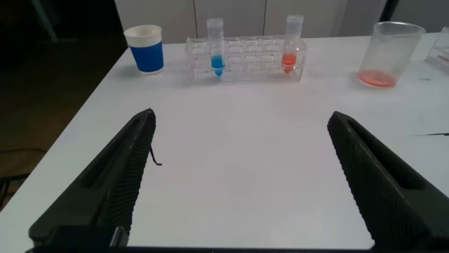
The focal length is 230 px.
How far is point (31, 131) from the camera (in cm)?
157.5
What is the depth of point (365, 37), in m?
0.644
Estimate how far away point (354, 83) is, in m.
0.460
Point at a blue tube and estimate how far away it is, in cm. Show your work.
Pixel: (215, 48)
Edges: (214, 17), (217, 76)
Size in pixels = √((217 - 214)² + (76 - 17)²) = 59 px
Real size ≈ 11.0 cm
Depth = focal length × real size / size in pixels = 230 × 11.0 / 59 = 42.9 cm
